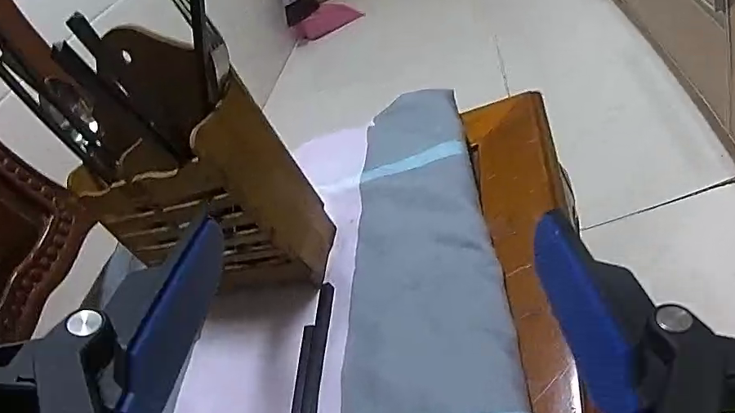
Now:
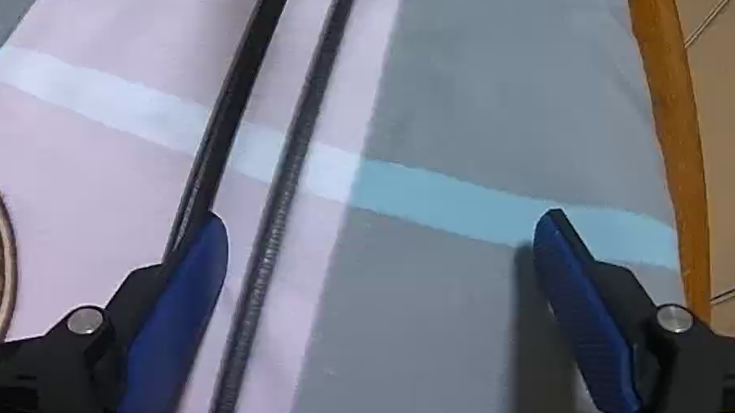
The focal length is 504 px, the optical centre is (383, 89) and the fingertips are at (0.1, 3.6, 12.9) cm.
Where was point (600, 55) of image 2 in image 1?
[473, 317]
